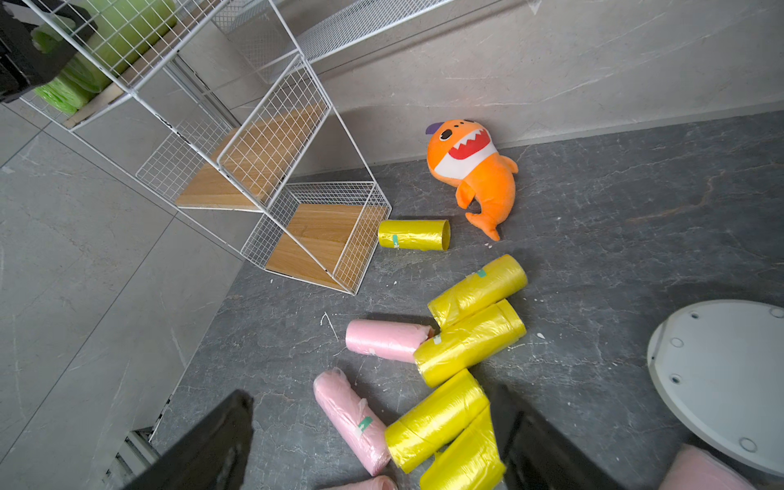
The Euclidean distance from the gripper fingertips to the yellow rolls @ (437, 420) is 0.284 metres.
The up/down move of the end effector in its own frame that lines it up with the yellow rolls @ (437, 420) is 0.234 metres down.
